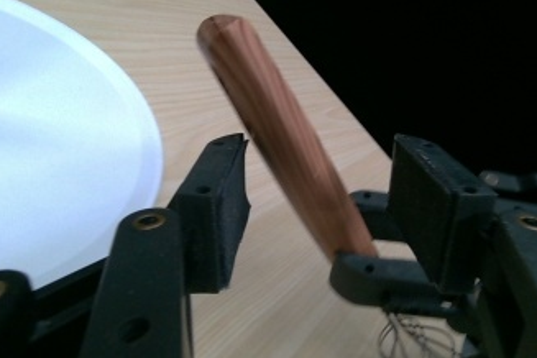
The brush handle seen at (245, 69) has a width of 1.8 cm.
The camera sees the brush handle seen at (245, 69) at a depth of 10.0 cm.
